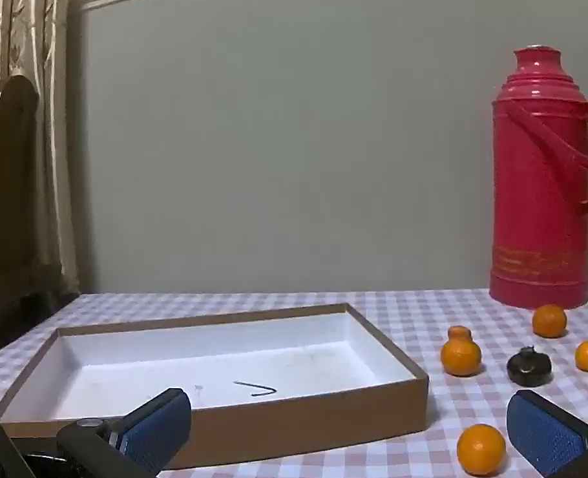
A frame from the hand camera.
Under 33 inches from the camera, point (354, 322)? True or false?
true
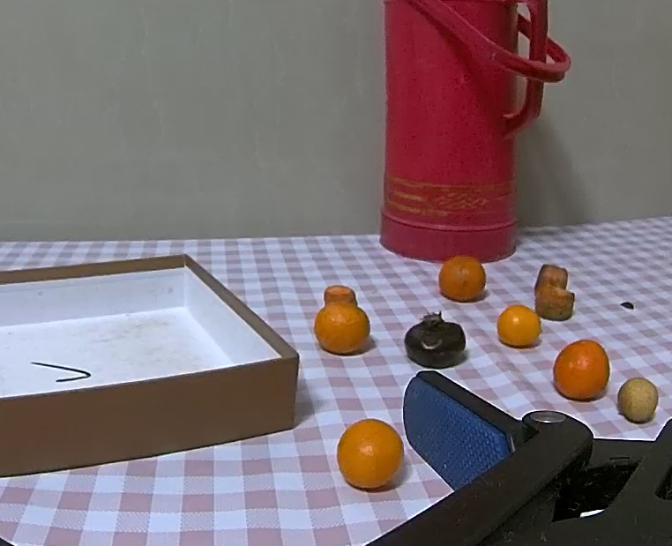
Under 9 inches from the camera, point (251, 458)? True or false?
false
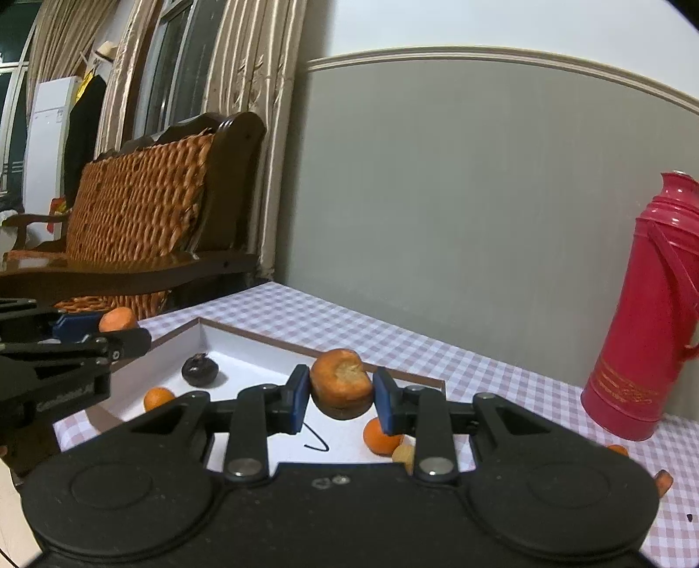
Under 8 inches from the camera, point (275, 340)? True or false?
false
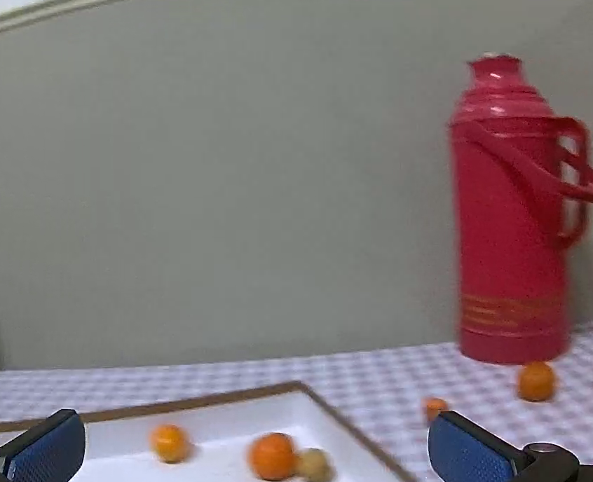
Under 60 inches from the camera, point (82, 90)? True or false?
true
